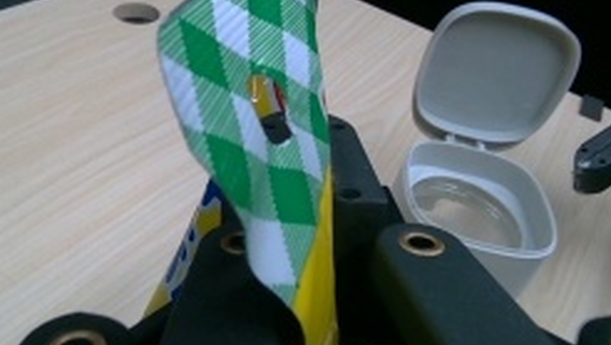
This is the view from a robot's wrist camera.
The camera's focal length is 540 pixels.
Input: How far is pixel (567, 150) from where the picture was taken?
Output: 51.9 cm.
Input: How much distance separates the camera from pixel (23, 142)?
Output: 37.7 cm.
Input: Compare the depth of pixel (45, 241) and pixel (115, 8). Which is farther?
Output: Pixel (115, 8).
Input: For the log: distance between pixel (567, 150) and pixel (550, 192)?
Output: 7.4 cm.
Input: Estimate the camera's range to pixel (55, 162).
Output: 37.1 cm.
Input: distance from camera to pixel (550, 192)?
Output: 46.8 cm.
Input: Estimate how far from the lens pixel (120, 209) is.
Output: 35.4 cm.
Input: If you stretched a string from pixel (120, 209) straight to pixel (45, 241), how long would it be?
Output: 5.1 cm.
